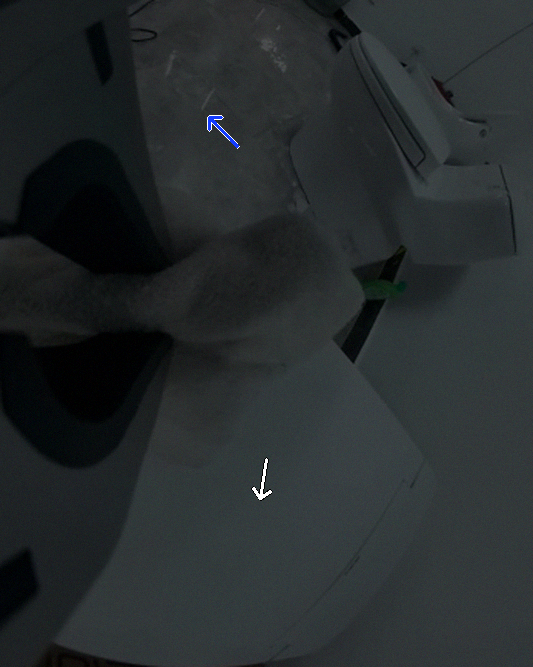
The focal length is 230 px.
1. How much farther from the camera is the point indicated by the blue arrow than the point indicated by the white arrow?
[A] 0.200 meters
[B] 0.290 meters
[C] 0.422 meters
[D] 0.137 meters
[C] 0.422 meters
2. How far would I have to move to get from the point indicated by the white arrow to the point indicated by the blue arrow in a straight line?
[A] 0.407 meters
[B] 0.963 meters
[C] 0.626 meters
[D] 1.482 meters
[B] 0.963 meters
